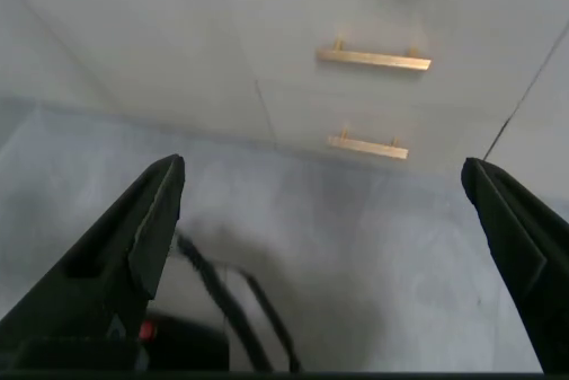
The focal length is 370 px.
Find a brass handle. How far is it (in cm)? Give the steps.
Location: (409, 62)
Edge pixels: (321, 48), (430, 60)
Size in the image = √((430 - 321)² + (60 - 48)²) = 110 px
Real size ≈ 13.9 cm
Distance = focal length · real size / size in the image = 370 · 13.9 / 110 = 46.8 cm
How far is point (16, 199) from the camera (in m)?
0.982
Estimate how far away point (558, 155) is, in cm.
54.9
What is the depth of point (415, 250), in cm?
75.8
